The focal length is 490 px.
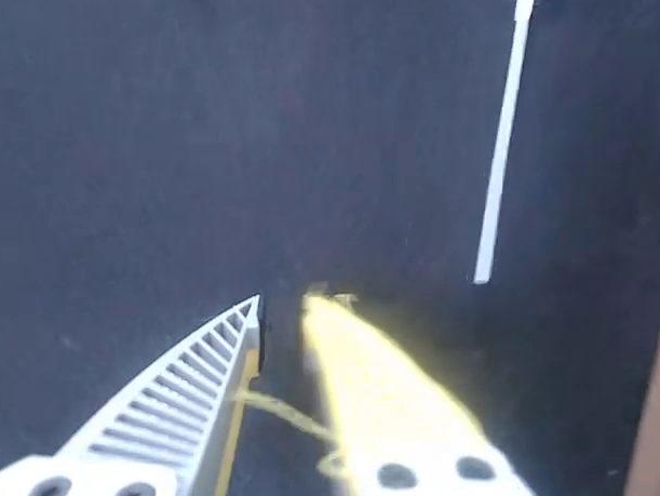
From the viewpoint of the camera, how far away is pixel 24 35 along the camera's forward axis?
16.9 centimetres

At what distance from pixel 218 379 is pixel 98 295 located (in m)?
0.076

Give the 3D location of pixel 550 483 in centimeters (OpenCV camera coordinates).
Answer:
(5.8, 6.2, 13.2)

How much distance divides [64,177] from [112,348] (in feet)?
0.192

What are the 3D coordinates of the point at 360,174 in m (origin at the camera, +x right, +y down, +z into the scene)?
(0.009, -0.022, 0.149)

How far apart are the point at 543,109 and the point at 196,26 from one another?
0.114 meters

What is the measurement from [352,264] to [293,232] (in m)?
0.020

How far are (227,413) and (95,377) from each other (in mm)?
75

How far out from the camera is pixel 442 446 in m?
0.082

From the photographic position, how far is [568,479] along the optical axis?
0.432 feet

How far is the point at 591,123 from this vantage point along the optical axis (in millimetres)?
144

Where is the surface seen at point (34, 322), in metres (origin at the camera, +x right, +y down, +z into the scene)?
(-0.093, 0.023, 0.154)

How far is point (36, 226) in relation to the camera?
158 millimetres

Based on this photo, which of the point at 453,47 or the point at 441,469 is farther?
the point at 453,47

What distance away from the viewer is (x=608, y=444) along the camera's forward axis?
5.19 inches

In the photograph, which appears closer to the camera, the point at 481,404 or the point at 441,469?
the point at 441,469

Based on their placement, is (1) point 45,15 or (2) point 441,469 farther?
(1) point 45,15

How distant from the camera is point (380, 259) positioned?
14.5cm

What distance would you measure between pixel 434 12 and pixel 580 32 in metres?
0.044

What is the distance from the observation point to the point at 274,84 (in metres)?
0.156

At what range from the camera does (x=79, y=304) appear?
15.3 centimetres
